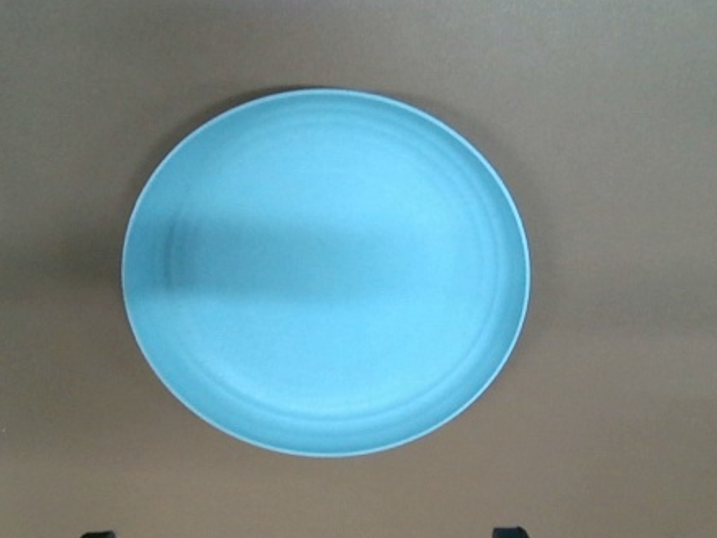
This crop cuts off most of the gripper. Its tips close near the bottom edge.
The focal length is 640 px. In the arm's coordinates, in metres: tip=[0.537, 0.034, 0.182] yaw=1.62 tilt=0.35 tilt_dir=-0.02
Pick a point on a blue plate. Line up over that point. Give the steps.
Blue plate: pixel (326, 272)
Spot straight below the gripper: (333, 265)
Error right in the picture: about -0.003 m
Error up in the picture: about -0.004 m
Picture right, in the arm's axes = (cos(yaw), sin(yaw)) = (cos(1.62), sin(1.62)) = (-0.049, 0.999)
Picture up, in the arm's axes = (-sin(yaw), cos(yaw)) = (-0.999, -0.049)
Move = error right * picture right + error up * picture up = -0.003 * (-0.049, 0.999) + (-0.004) * (-0.999, -0.049) = (0.004, -0.003) m
Goal = tip + move = (0.537, 0.034) + (0.004, -0.003) = (0.541, 0.031) m
Distance to move = sqrt(0.004^2 + (-0.003)^2) = 0.005 m
Lined up before the move (within 0.02 m)? 0.005 < 0.02, so yes
